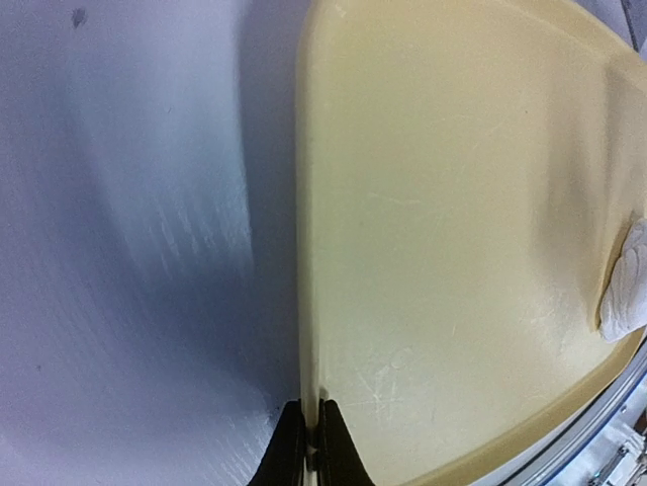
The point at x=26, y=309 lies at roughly 0.069 m from the camera.
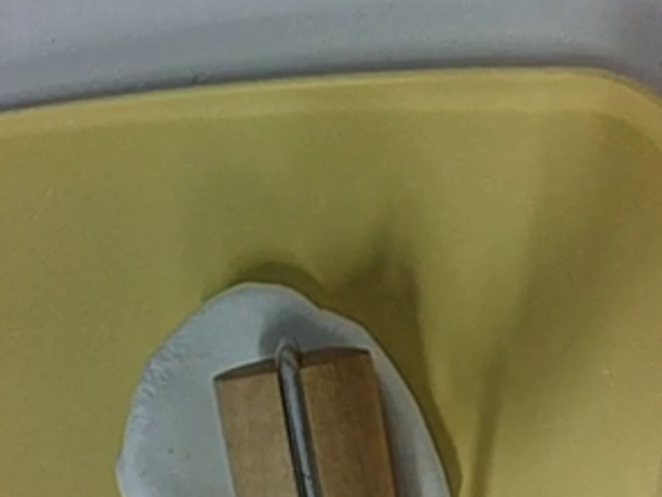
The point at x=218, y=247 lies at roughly 0.236 m from the camera.
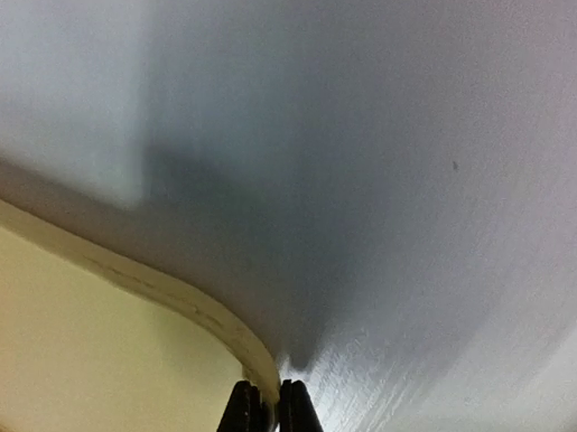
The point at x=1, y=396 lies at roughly 0.150 m from the camera.
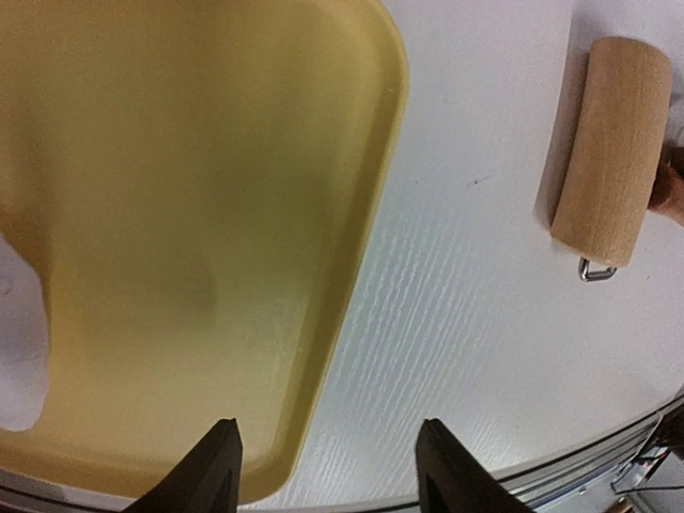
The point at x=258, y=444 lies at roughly 0.155 m from the camera.
